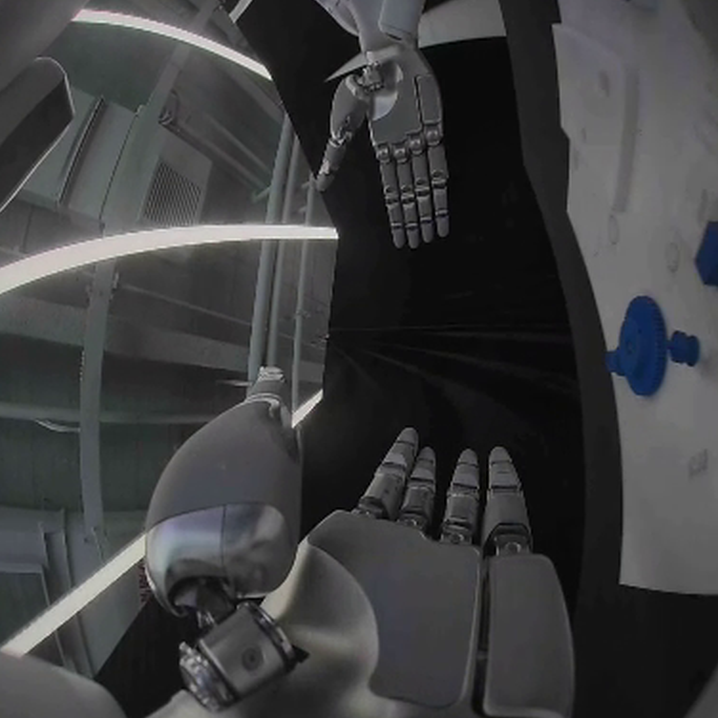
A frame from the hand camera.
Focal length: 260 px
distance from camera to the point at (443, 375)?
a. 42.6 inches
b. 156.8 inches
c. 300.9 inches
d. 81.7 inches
a

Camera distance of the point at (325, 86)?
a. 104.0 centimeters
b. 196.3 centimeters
a

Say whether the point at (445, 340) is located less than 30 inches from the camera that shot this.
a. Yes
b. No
b

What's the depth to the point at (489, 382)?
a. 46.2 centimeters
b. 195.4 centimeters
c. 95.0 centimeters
c

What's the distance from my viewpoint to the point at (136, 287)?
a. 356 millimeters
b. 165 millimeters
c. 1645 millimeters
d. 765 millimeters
c

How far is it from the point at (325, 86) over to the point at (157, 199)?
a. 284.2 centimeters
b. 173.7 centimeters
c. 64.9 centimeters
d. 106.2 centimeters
b

